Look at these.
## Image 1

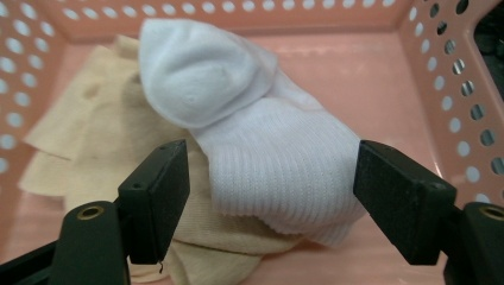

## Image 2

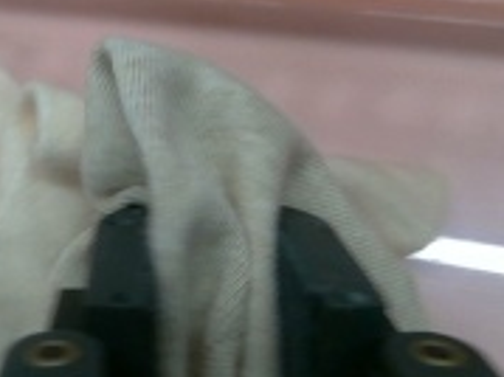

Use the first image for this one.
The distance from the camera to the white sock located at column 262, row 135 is 13 centimetres.
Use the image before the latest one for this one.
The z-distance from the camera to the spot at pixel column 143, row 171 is 8 centimetres.
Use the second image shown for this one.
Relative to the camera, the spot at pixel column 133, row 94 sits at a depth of 10 centimetres.
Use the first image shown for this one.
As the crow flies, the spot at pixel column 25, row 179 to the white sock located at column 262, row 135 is 13 centimetres.
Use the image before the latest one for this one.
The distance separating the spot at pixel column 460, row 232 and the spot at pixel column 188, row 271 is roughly 11 centimetres.
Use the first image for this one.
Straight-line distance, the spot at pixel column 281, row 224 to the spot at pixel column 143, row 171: 7 centimetres.
